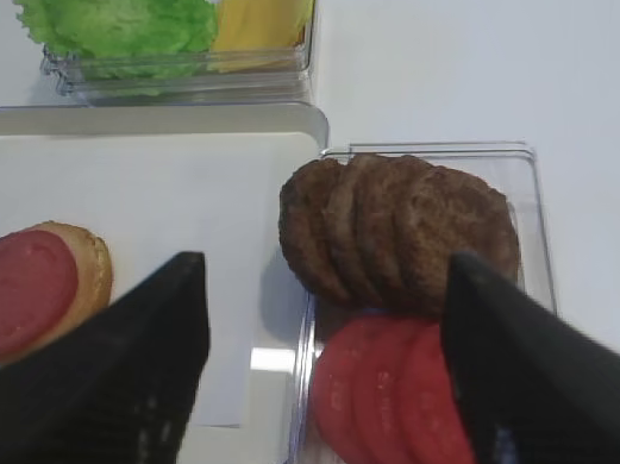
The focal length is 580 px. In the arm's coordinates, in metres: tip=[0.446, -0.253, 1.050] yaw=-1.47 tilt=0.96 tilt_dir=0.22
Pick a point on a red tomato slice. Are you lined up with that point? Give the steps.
Red tomato slice: at (429, 417)
Where the gripper would land if lowered vertically: (393, 444)
Offset right in the picture ≈ 0.018 m
Offset up in the picture ≈ 0.012 m
Picture right, in the arm's axes = (cos(yaw), sin(yaw)) = (cos(-1.47), sin(-1.47)) = (0.101, -0.995)
Picture up, in the arm's axes = (-sin(yaw), cos(yaw)) = (0.995, 0.101)
Move = offset right × picture right + offset up × picture up = 0.018 × (0.101, -0.995) + 0.012 × (0.995, 0.101) = (0.014, -0.017) m
Target = tip + move = (0.446, -0.253) + (0.014, -0.017) = (0.460, -0.270) m
Distance to move = √(0.014² + (-0.017)²) = 0.022 m
Lined up (within 0.02 m)? 0.022 ≥ 0.02, so no
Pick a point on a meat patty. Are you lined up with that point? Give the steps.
Meat patty: at (305, 194)
Where the gripper would land if lowered vertically: (393, 444)
Offset right in the picture ≈ -0.038 m
Offset up in the picture ≈ 0.120 m
Picture right, in the arm's axes = (cos(yaw), sin(yaw)) = (cos(-1.47), sin(-1.47)) = (0.101, -0.995)
Picture up, in the arm's axes = (-sin(yaw), cos(yaw)) = (0.995, 0.101)
Move = offset right × picture right + offset up × picture up = -0.038 × (0.101, -0.995) + 0.120 × (0.995, 0.101) = (0.116, 0.050) m
Target = tip + move = (0.446, -0.253) + (0.116, 0.050) = (0.562, -0.203) m
Distance to move = √(0.116² + 0.050²) = 0.126 m
Lined up (within 0.02 m)? 0.126 ≥ 0.02, so no
